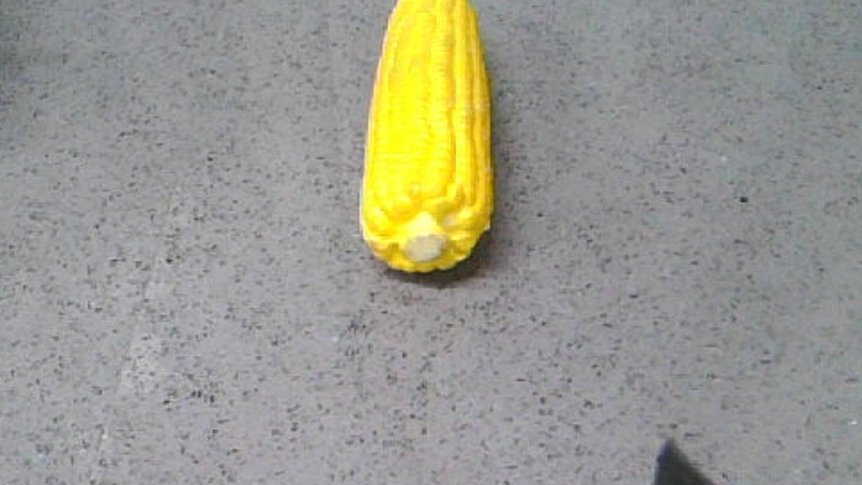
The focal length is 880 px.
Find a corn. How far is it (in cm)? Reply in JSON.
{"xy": [428, 183], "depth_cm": 30.9}
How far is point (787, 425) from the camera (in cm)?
29.8
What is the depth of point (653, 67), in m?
0.42
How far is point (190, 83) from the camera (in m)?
0.43
